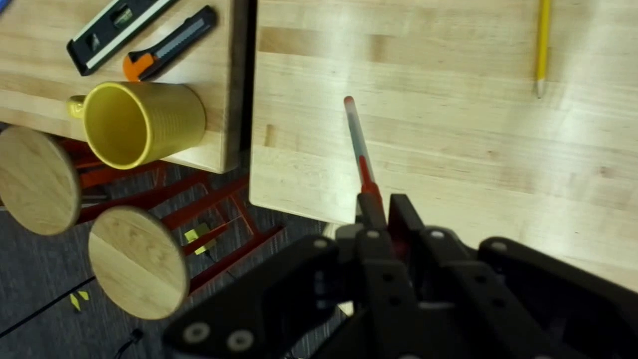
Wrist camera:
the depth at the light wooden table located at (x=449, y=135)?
From the lens, the light wooden table located at (x=449, y=135) is about 14.3 inches away.
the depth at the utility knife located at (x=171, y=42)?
From the lens, the utility knife located at (x=171, y=42) is about 16.5 inches away.
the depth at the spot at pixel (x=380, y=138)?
From the lens, the spot at pixel (x=380, y=138) is about 15.3 inches away.
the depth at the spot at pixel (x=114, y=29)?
From the lens, the spot at pixel (x=114, y=29) is about 17.0 inches away.
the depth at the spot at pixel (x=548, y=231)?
From the lens, the spot at pixel (x=548, y=231) is about 14.0 inches away.
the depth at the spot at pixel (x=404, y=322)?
From the lens, the spot at pixel (x=404, y=322) is about 3.1 inches away.
